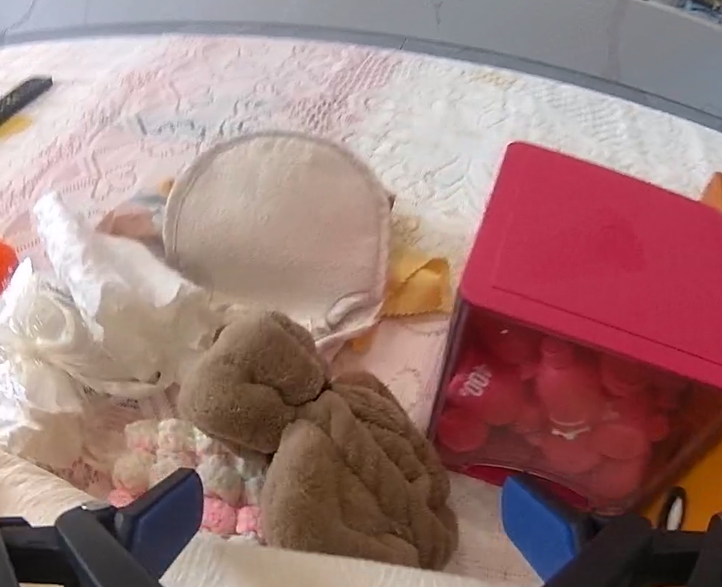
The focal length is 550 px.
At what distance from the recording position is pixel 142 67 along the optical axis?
57.5 centimetres

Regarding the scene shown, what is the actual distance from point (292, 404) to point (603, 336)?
0.366ft

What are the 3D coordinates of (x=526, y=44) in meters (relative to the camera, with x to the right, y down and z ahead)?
(0.503, -0.774, 1.561)

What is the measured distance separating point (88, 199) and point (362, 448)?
0.33 m

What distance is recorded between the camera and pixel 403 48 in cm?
160.7

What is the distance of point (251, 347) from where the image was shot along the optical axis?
0.658 ft

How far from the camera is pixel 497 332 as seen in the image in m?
0.20

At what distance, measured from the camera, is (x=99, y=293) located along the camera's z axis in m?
0.22

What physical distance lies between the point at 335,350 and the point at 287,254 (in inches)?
2.26

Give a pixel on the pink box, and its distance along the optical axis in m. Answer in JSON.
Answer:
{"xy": [603, 290], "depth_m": 0.189}

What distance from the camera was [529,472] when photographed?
0.24m

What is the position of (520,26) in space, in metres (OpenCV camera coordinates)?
(0.481, -0.820, 1.529)

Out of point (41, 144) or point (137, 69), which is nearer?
point (41, 144)

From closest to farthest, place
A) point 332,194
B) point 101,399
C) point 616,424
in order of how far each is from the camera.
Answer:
point 616,424, point 101,399, point 332,194

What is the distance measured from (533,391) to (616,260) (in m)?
0.06

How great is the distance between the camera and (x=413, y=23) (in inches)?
63.38

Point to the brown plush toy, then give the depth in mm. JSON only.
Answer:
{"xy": [318, 432], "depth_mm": 190}

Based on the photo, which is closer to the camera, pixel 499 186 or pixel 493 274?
pixel 493 274

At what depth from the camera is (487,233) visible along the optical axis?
0.21 metres
